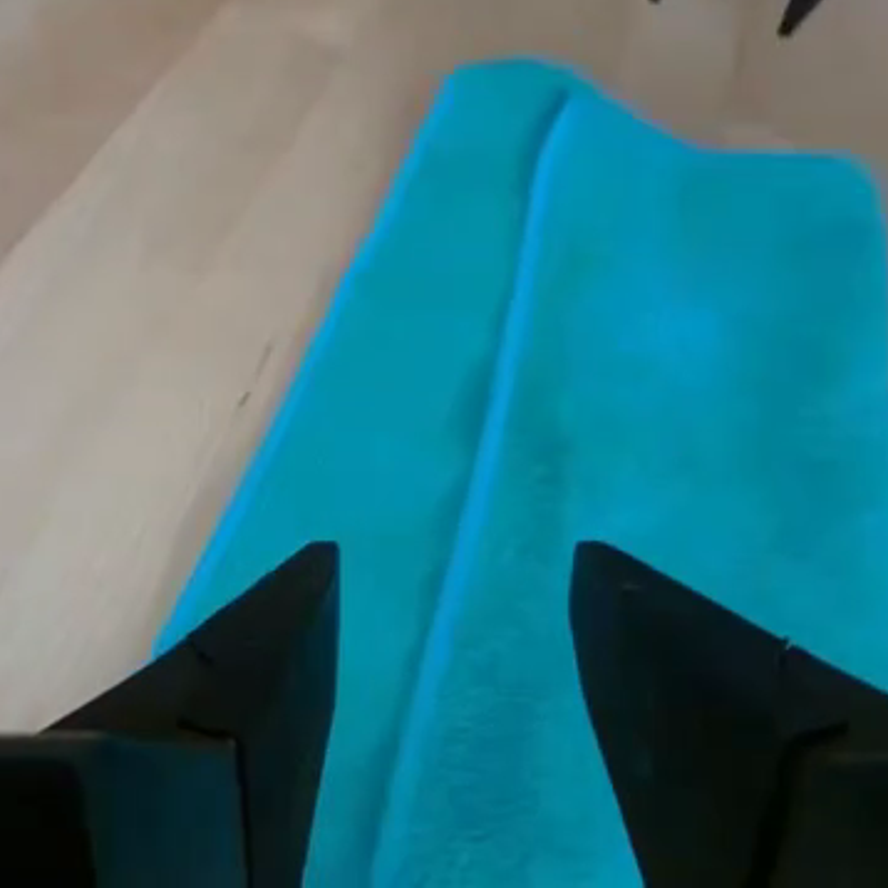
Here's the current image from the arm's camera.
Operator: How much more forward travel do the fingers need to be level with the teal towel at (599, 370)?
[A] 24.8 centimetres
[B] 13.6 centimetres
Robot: B
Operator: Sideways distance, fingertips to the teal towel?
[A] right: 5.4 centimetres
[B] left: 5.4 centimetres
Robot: A
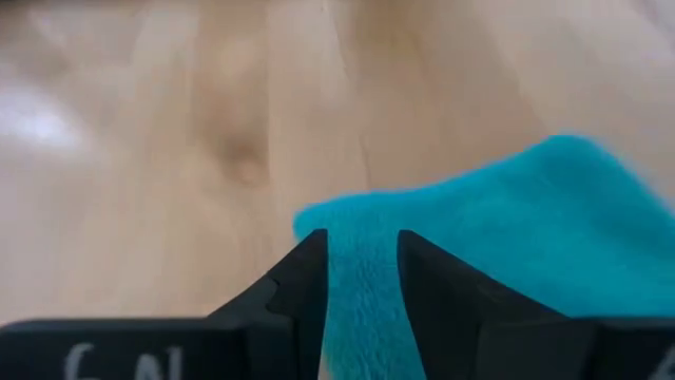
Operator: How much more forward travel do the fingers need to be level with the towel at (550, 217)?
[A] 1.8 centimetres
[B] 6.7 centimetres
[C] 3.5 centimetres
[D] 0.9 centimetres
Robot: C
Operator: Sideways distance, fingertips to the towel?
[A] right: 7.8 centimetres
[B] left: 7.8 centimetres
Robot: A
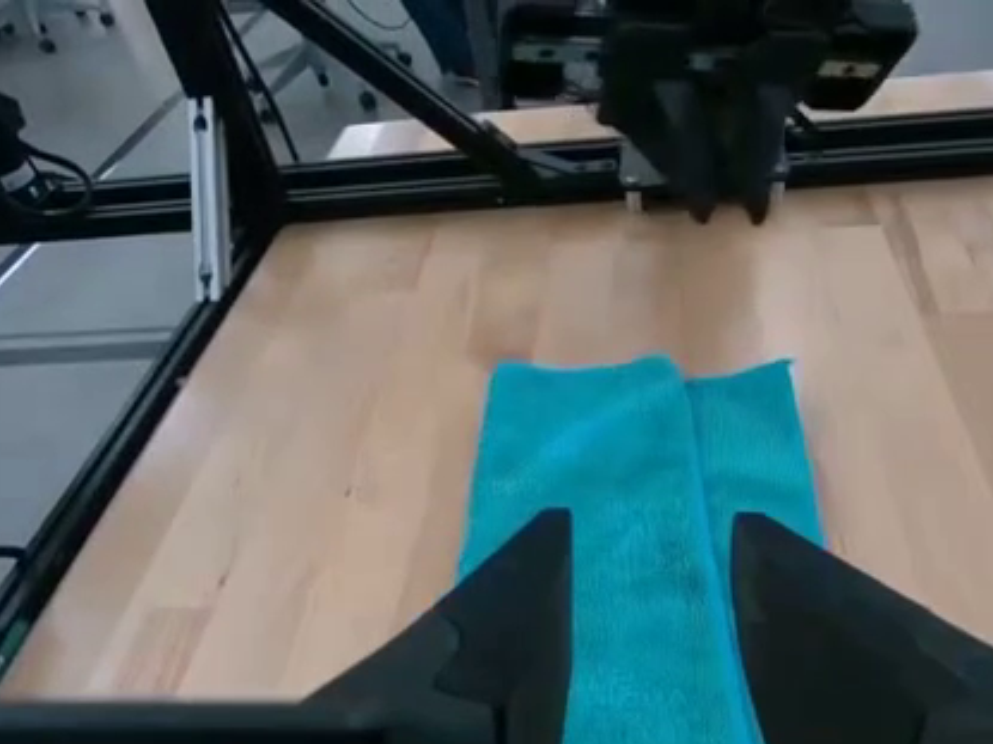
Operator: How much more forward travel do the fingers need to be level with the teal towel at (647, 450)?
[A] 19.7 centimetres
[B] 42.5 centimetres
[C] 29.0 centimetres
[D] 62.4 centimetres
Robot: C
